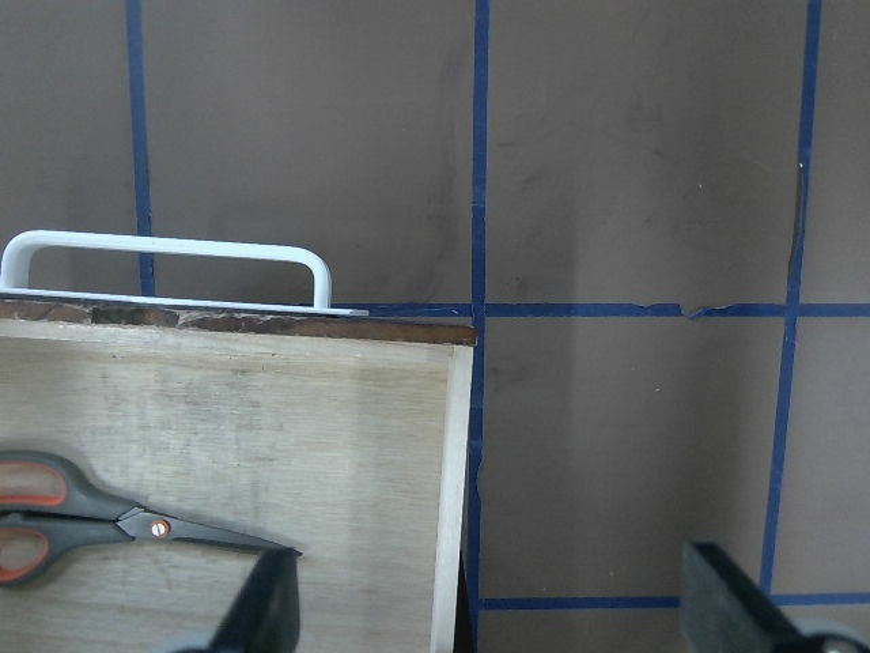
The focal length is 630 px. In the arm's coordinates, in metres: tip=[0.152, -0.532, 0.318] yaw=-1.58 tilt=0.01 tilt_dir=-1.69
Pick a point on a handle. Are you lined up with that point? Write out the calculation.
Handle: pixel (41, 482)
Spot straight below the gripper: (458, 408)
Error right in the picture: about -0.227 m
Error up in the picture: about -0.040 m
Picture right, in the arm's axes = (cos(yaw), sin(yaw)) = (cos(-1.58), sin(-1.58)) = (-0.009, -1.000)
Picture up, in the arm's axes = (-sin(yaw), cos(yaw)) = (1.000, -0.009)
Move = error right * picture right + error up * picture up = -0.227 * (-0.009, -1.000) + (-0.040) * (1.000, -0.009) = (-0.038, 0.227) m
New position = tip + move = (0.152, -0.532) + (-0.038, 0.227) = (0.114, -0.305) m
Length of the move = sqrt((-0.038)^2 + 0.227^2) = 0.230 m
Lined up (within 0.02 m)? 0.230 >= 0.02, so no
